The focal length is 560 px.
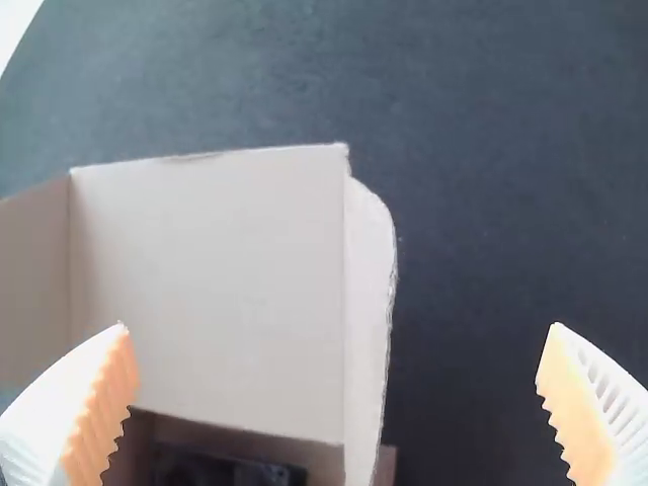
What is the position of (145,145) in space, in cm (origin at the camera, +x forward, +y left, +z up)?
(46.1, 16.4, 9.7)

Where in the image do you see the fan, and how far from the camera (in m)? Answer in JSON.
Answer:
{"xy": [219, 467], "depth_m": 0.304}

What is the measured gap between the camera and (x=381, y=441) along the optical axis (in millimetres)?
313

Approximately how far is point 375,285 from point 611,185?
24.3 cm

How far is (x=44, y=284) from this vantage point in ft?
0.830

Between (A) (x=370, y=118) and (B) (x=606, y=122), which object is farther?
(A) (x=370, y=118)

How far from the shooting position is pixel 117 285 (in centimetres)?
26.3

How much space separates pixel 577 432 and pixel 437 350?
0.723ft

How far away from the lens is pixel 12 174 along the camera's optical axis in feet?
1.699

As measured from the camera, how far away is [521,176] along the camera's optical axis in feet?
1.145

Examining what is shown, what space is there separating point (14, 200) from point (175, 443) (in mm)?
193

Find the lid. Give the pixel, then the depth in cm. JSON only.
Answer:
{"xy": [213, 294], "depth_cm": 24.8}

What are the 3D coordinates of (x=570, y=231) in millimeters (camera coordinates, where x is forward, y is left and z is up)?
(325, -151, 15)

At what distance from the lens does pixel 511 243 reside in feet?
1.097

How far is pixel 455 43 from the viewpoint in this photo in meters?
0.407

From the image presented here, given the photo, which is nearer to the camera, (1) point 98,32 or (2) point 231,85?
(2) point 231,85

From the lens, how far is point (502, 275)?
1.078ft

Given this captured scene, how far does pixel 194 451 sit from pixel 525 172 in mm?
279
